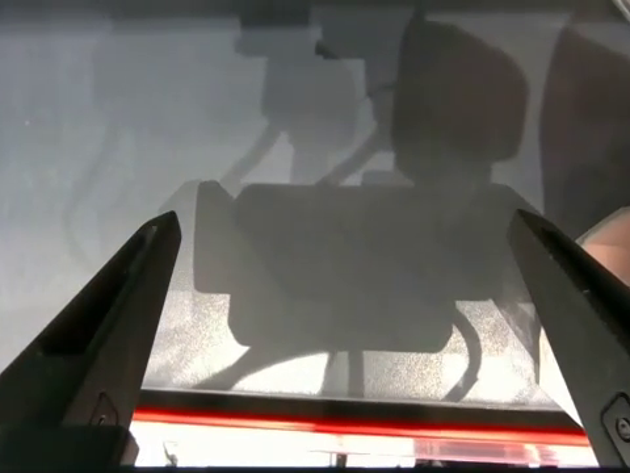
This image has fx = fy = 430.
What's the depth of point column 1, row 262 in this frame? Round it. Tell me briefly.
From the lens, point column 1, row 262 is about 0.16 m away.
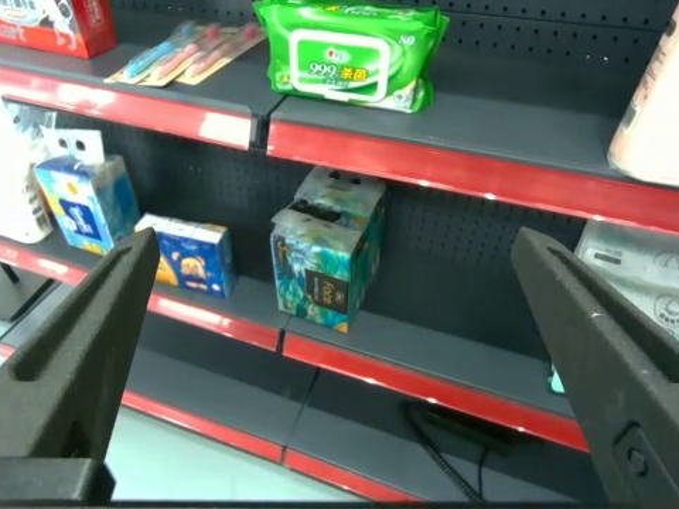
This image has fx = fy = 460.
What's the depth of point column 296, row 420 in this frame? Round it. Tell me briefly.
From the lens, point column 296, row 420 is about 1.02 m away.
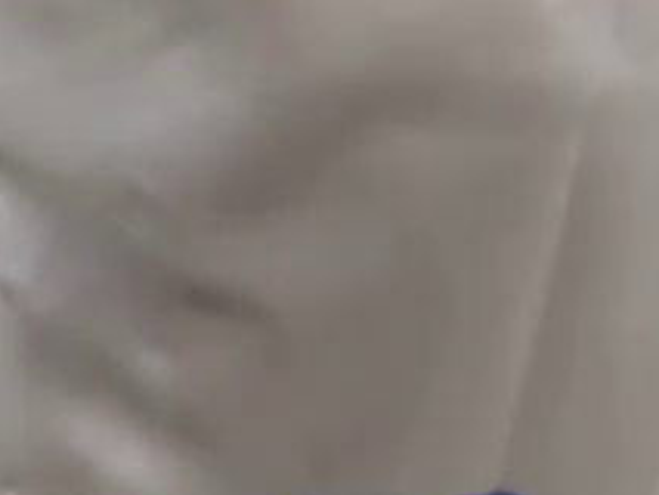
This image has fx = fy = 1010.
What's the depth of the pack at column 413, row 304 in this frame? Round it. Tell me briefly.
From the lens, the pack at column 413, row 304 is about 0.06 m away.
